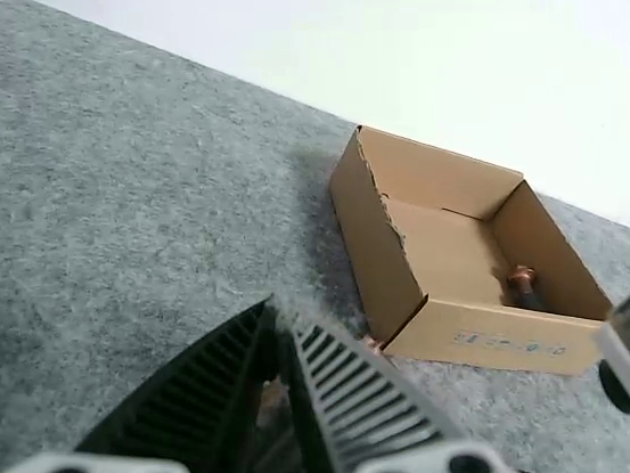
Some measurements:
By my estimate, point x=59, y=464 is 7.2 cm from the camera.
In this photo, of point x=352, y=195 and point x=46, y=306, the more distant one is point x=352, y=195.
Measured in 3D, the distance from point x=59, y=464 to point x=352, y=195 is 28.1 cm.
